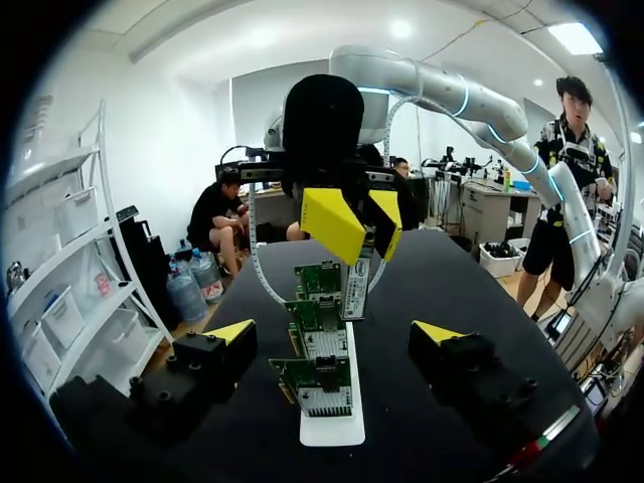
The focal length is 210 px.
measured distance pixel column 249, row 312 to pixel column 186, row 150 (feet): 8.7
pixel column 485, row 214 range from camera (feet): 5.1
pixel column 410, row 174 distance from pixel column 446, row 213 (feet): 2.2
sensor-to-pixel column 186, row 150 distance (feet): 6.6
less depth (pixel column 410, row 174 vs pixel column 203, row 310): pixel column 203, row 310
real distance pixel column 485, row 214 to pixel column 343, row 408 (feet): 6.6
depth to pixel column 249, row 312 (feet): 1.4
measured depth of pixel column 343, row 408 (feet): 0.6
